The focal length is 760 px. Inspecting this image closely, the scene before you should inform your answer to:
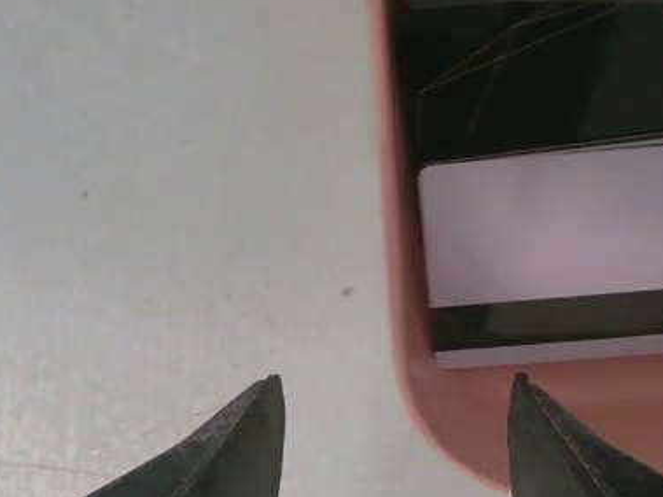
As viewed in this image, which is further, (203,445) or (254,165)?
(254,165)

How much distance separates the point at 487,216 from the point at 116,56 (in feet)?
0.312

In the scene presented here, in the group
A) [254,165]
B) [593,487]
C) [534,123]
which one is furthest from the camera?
[254,165]

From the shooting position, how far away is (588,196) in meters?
0.171

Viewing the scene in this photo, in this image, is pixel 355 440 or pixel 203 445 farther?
pixel 355 440

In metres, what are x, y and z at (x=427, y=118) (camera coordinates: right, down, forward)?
(0.022, -0.029, 0.173)

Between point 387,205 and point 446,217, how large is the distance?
0.56 inches

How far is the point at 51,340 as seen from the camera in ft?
0.700

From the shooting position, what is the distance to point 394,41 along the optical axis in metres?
0.168

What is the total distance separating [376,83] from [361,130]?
19mm

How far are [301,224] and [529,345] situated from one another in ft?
0.213

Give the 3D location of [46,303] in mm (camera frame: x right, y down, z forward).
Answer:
(-76, 15, 210)

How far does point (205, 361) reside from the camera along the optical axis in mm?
210

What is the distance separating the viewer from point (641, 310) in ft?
0.586

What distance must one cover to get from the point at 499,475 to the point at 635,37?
0.101 metres

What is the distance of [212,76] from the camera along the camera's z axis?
185 mm

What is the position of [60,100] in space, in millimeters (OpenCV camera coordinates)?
(-65, -35, 192)

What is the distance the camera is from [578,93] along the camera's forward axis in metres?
0.167

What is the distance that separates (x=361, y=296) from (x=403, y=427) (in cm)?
4.1

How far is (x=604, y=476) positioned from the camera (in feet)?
0.297

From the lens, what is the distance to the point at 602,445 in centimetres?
10.4

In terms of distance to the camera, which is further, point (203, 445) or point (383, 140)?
point (383, 140)

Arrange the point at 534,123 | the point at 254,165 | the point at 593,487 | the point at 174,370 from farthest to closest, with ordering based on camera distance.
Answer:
the point at 174,370, the point at 254,165, the point at 534,123, the point at 593,487
